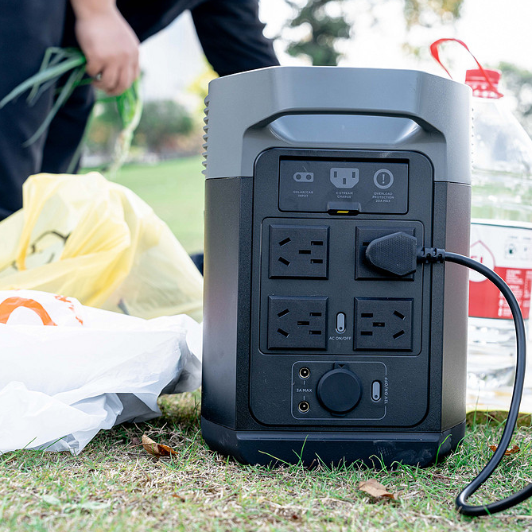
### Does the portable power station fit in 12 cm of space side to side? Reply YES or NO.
NO

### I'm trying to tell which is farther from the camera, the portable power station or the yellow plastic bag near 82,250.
The farther one is the yellow plastic bag.

